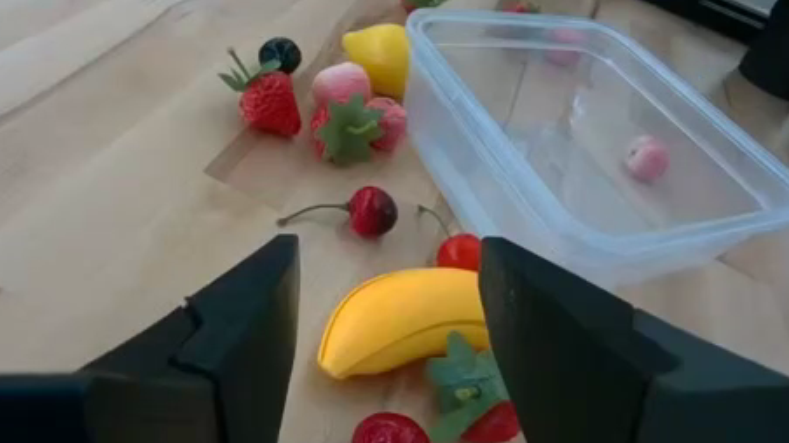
Which way along the image's horizontal axis does the strawberry at (267,103) need to go to meet the pink ball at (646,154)? Reply with left or right. -> right
To get the yellow banana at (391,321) over to the pink ball, would it have to go right or left in the image? -> right
Direction in the image for moving the pink ball to the yellow banana? Answer up or down. -> down
camera-relative depth of the yellow banana versus the pink ball: farther or closer? -> closer
To get to the yellow banana, what vertical direction in the photo does the strawberry at (267,103) need to move in? -> down
